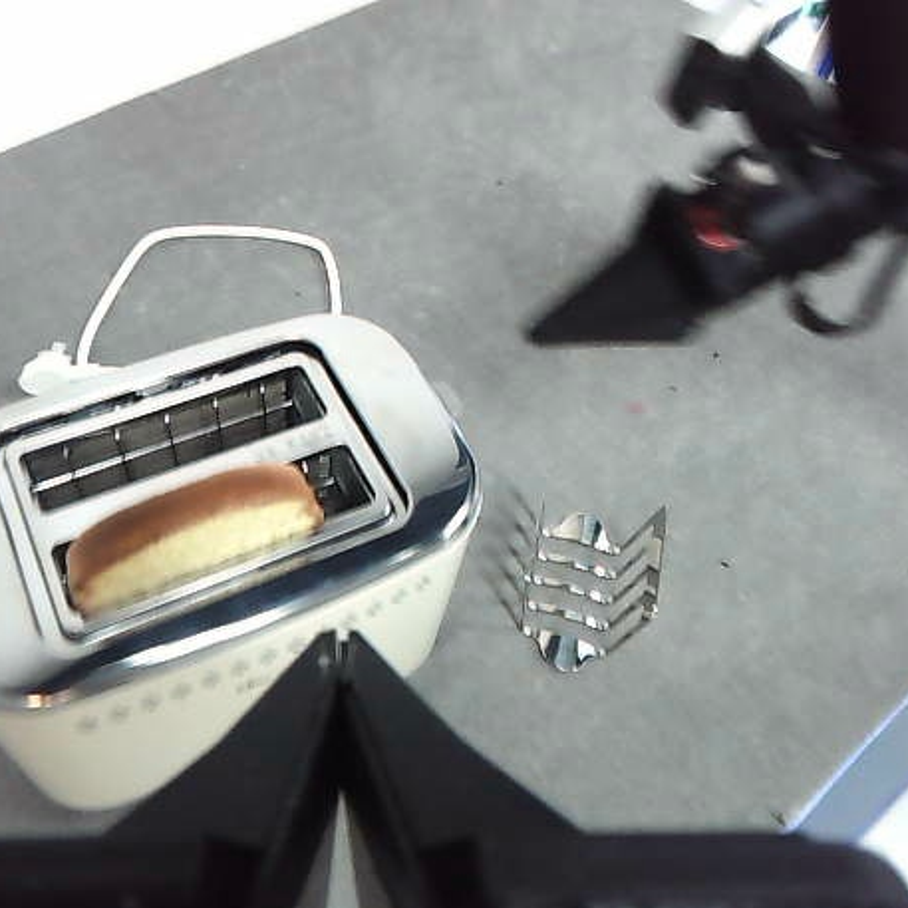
Please tell me how long the bread is. -> 10.4 cm
I want to know how far the brown crust is from the camera. -> 36.2 cm
How far does the bread lie from the point of view of this shot? -> 34.6 cm
